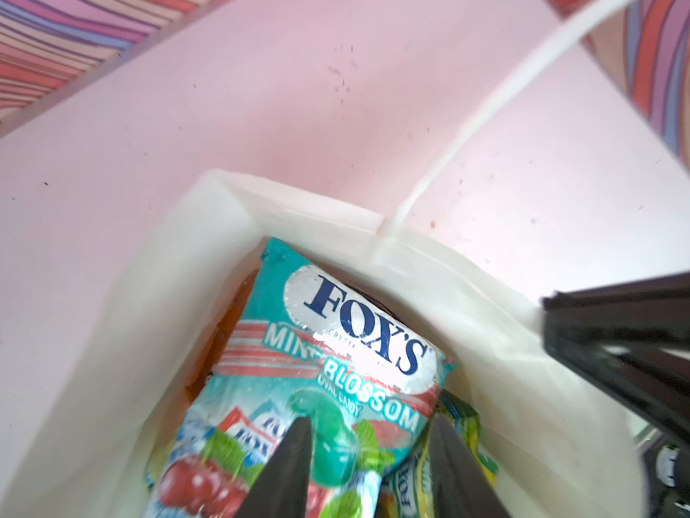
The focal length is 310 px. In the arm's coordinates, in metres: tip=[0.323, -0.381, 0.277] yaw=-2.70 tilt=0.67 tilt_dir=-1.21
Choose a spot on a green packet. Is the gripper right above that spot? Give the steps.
Green packet: pixel (404, 514)
Going straight down, the gripper lands at: (354, 396)
Error right in the picture ≈ 0.026 m
Error up in the picture ≈ -0.055 m
Picture right, in the arm's axes = (cos(yaw), sin(yaw)) = (cos(-2.70), sin(-2.70)) = (-0.904, -0.427)
Picture up, in the arm's axes = (-sin(yaw), cos(yaw)) = (0.427, -0.904)
Move = error right × picture right + error up × picture up = 0.026 × (-0.904, -0.427) + (-0.055) × (0.427, -0.904) = (-0.047, 0.039) m
Target = tip + move = (0.323, -0.381) + (-0.047, 0.039) = (0.276, -0.342) m
Length of the move = √((-0.047)² + 0.039²) = 0.061 m
Lined up (within 0.02 m)? 0.061 ≥ 0.02, so no
